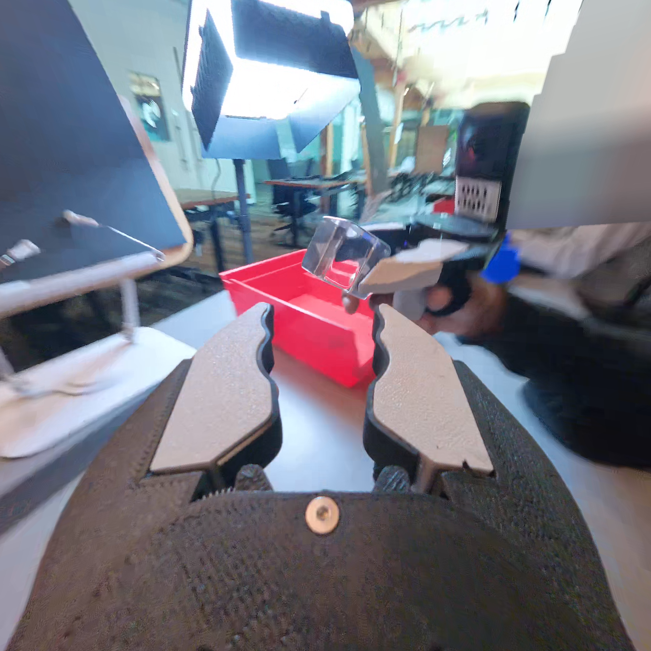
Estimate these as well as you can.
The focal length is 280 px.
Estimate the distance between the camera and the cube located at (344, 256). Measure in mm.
Roughly 173 mm

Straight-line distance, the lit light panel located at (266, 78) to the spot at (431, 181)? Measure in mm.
Roughly 3794 mm

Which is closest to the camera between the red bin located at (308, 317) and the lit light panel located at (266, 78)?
The red bin

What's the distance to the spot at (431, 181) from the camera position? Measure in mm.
Roughly 3619 mm

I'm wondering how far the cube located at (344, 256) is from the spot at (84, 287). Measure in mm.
Roughly 312 mm

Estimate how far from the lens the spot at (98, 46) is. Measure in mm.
Roughly 3427 mm

